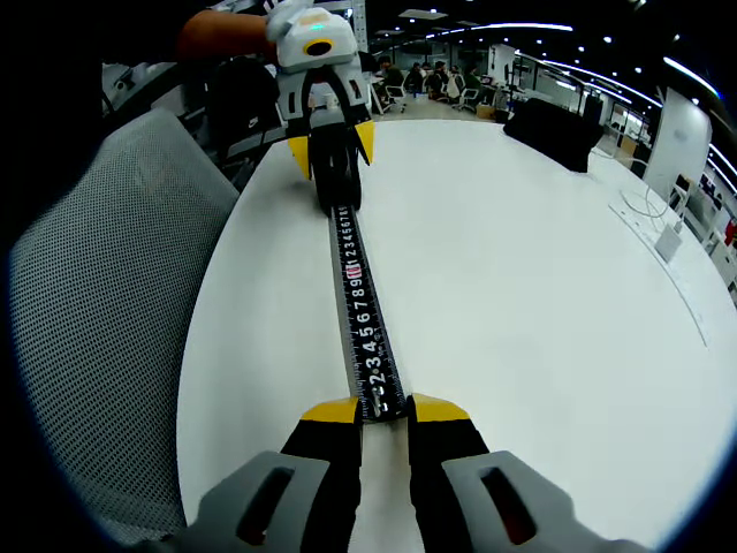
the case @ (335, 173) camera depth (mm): 207
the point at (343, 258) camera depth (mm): 182
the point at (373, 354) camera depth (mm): 134
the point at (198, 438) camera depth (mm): 104
